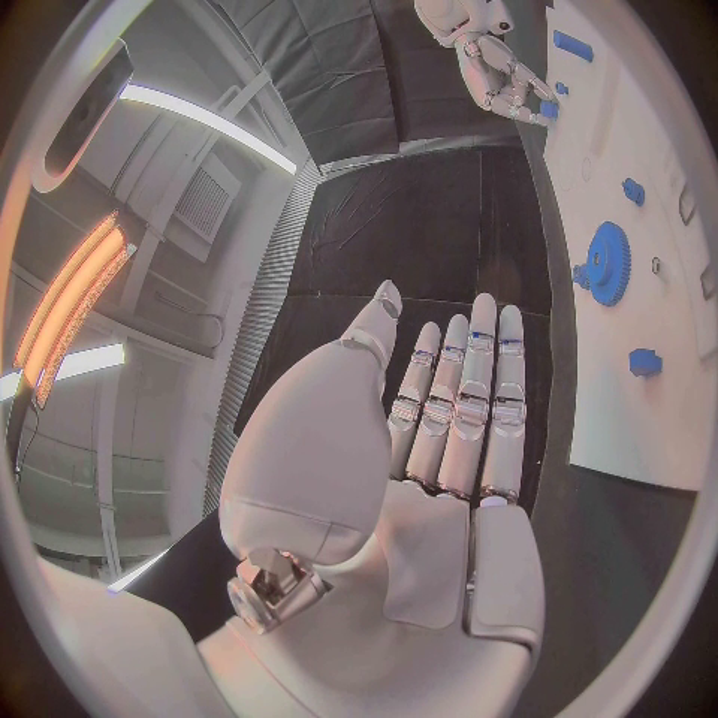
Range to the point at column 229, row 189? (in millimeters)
I'd say 1728 mm.
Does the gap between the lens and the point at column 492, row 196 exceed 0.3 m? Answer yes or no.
yes
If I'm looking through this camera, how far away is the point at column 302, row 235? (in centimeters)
Somewhere near 119.8 cm.
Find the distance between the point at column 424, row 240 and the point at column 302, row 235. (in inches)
They're about 31.6 in apart.
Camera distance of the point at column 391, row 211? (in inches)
Estimated at 36.3 in.
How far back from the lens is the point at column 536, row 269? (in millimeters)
Close to 570 mm.
